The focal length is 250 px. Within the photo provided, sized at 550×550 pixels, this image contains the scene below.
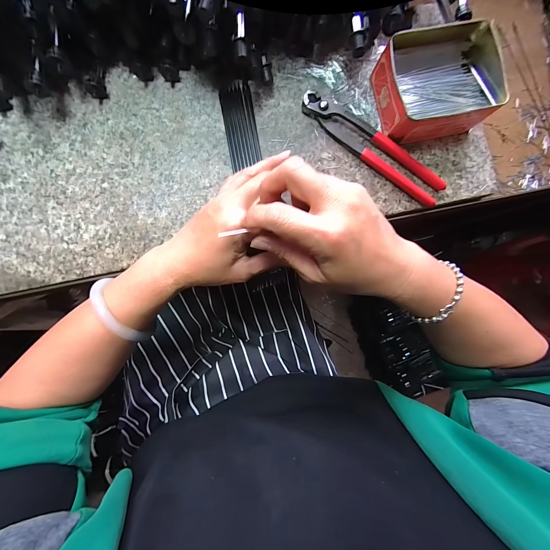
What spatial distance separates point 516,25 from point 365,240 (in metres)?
0.471

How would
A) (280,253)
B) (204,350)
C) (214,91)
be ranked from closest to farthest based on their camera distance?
(280,253) → (214,91) → (204,350)

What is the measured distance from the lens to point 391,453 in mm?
209

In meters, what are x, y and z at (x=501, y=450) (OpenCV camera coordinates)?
(0.172, 0.133, 0.188)

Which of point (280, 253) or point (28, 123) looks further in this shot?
point (28, 123)

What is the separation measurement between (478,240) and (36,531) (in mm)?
1450

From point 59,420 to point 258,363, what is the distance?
234 millimetres

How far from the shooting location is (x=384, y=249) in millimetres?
173

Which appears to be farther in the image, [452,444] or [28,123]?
[28,123]

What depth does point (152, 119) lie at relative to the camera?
289 mm

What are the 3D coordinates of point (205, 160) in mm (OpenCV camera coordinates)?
(-82, -135, 292)

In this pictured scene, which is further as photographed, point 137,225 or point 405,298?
point 137,225

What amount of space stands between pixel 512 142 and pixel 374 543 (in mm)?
477

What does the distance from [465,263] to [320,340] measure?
108.4 cm

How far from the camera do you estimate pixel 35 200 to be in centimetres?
27.8

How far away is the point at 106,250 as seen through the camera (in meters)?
0.281

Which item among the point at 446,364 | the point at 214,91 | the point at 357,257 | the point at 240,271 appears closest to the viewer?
the point at 357,257

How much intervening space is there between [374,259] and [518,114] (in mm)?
384

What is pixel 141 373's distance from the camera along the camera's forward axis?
39.8 cm

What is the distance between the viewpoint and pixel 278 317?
42.3 centimetres

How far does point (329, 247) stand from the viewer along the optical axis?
15.5cm

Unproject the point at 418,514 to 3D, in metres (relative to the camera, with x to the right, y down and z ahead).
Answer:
(0.098, 0.163, 0.168)

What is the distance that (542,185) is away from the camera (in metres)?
0.338
